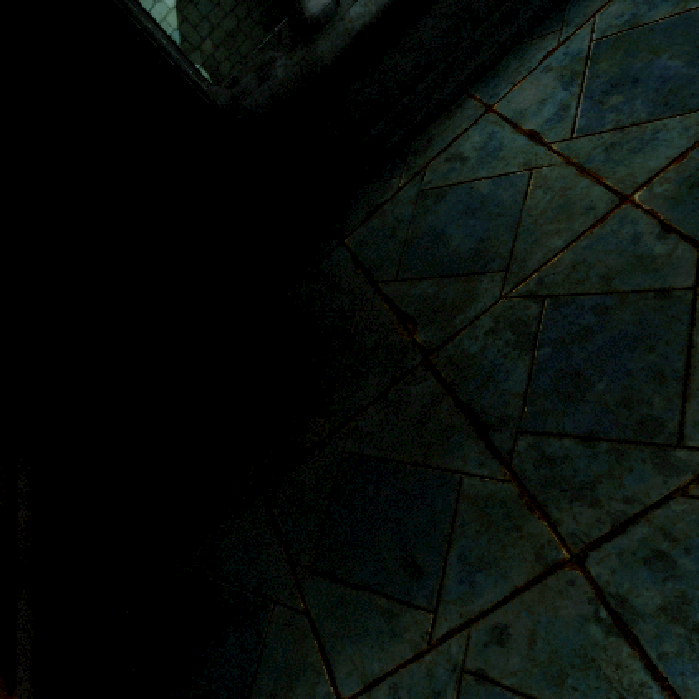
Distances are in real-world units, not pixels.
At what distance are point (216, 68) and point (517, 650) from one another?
48.7ft

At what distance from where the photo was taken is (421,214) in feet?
12.4

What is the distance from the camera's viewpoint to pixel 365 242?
397 centimetres

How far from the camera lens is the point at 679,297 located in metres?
2.57

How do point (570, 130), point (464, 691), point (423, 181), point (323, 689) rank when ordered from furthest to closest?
point (423, 181), point (570, 130), point (323, 689), point (464, 691)

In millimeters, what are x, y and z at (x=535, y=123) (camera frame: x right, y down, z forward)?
(1211, -1443, 3597)

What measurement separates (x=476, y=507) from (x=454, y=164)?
241 cm

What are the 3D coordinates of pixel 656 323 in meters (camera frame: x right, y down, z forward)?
(1.48, -0.11, 2.57)

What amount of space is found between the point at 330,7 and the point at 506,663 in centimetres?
388

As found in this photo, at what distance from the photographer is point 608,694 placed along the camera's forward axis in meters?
1.97

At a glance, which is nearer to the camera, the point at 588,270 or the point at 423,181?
the point at 588,270

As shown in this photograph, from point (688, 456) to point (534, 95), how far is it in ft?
8.57

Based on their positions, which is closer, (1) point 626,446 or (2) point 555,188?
(1) point 626,446

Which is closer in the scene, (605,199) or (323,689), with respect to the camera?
(323,689)

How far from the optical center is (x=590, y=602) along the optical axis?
2158 millimetres

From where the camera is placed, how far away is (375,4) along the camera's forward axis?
11.7 feet

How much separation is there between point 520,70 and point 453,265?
1583 mm

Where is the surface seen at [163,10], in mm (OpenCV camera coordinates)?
(-4226, -7622, 12846)

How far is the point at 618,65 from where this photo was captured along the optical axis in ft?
11.3

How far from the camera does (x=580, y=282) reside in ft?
9.48

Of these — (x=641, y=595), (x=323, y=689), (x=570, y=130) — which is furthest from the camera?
(x=570, y=130)

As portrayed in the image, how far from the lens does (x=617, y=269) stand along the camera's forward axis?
111 inches

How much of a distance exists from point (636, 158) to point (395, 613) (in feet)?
9.17
